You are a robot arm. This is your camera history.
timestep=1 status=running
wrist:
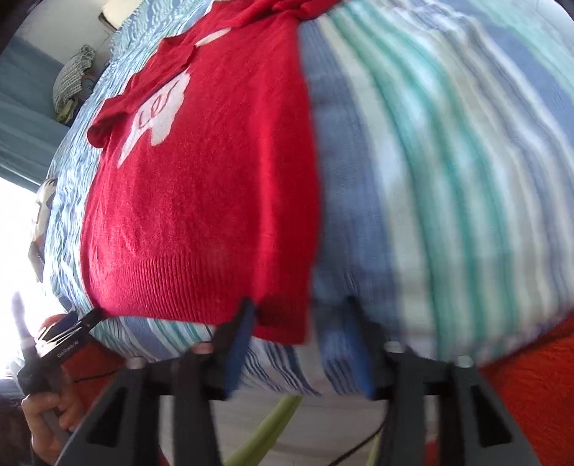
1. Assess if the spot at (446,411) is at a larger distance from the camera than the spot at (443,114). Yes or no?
no
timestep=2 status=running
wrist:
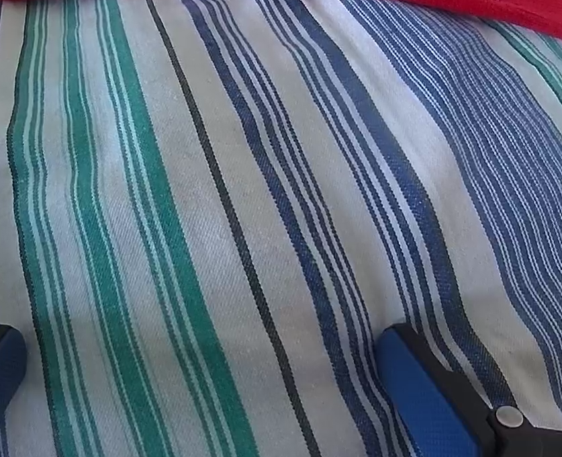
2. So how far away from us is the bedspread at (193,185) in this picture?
around 103 millimetres
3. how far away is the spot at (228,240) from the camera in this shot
around 97 millimetres
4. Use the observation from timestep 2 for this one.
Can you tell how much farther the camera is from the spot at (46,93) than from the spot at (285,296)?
around 23 millimetres
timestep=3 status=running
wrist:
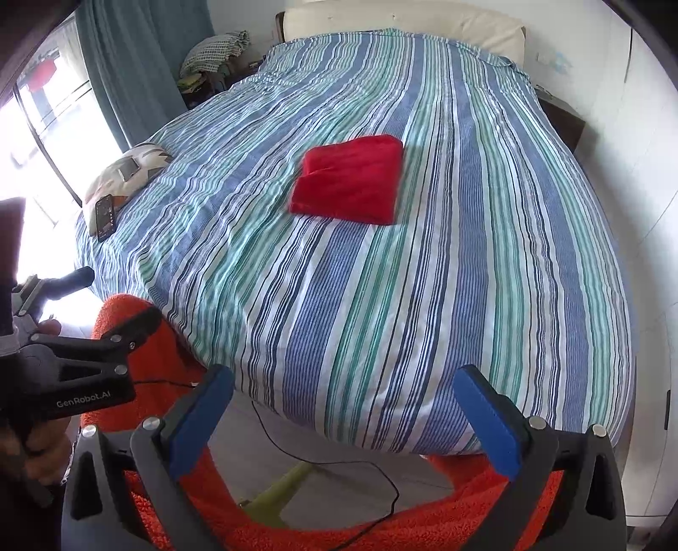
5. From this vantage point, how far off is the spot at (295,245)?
around 409 millimetres
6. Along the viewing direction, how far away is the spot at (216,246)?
around 430 millimetres
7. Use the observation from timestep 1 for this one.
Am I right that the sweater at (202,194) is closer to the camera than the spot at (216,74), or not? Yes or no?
yes
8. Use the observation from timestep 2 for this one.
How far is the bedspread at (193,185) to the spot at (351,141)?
around 45 millimetres
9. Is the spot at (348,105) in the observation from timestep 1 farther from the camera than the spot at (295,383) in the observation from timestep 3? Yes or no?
no
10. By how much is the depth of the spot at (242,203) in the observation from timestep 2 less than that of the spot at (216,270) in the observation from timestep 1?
31 millimetres
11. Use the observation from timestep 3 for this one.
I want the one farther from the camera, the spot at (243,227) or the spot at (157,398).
the spot at (243,227)
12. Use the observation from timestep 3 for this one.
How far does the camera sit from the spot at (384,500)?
around 554 millimetres
